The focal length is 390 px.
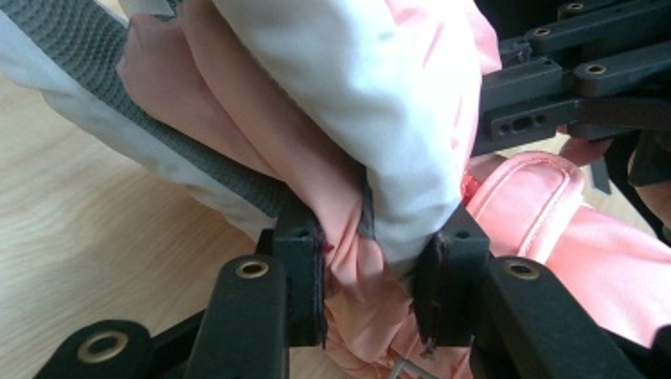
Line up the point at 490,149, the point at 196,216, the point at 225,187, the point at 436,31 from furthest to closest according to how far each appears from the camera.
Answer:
1. the point at 196,216
2. the point at 490,149
3. the point at 225,187
4. the point at 436,31

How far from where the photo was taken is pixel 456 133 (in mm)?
83

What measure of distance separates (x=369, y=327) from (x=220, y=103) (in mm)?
62

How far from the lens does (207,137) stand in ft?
0.279

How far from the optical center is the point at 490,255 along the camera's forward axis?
82 millimetres

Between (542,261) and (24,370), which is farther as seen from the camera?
(24,370)

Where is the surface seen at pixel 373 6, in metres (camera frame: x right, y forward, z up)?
(0.006, 0.059, 0.027)

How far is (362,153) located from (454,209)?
26 millimetres

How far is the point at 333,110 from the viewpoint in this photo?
0.066m

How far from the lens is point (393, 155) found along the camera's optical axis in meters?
0.070

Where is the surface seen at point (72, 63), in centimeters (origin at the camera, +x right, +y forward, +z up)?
(-5.7, 8.3, 2.7)

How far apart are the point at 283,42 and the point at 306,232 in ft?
0.124

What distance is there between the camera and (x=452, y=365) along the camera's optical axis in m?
0.090

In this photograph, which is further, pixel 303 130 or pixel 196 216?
pixel 196 216

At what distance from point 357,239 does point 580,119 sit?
2.93 inches

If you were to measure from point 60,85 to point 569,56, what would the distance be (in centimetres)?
15.4

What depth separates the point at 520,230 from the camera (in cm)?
8.9

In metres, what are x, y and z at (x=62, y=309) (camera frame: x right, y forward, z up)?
(-0.102, 0.141, -0.045)

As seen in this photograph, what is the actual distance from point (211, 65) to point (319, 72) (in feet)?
0.087

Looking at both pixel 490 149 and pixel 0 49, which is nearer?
pixel 0 49

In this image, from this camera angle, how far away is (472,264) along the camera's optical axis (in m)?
0.077

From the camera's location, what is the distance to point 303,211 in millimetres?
86

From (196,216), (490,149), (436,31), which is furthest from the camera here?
(196,216)
